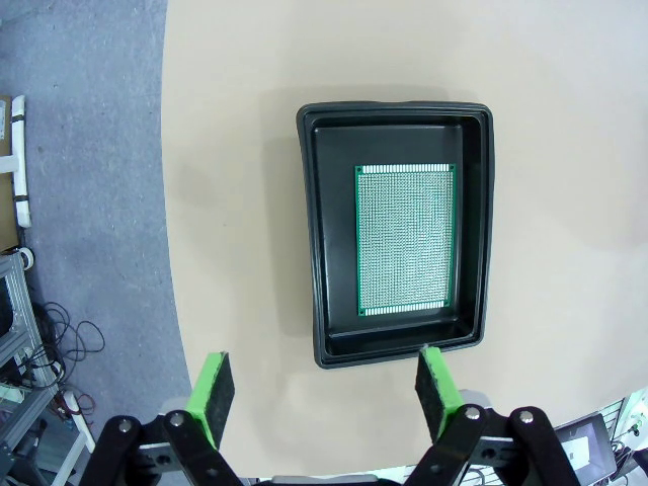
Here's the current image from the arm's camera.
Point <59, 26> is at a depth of 34.1 inches.
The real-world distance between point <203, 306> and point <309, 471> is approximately 8.7 inches.
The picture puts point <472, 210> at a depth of 10.4 inches.
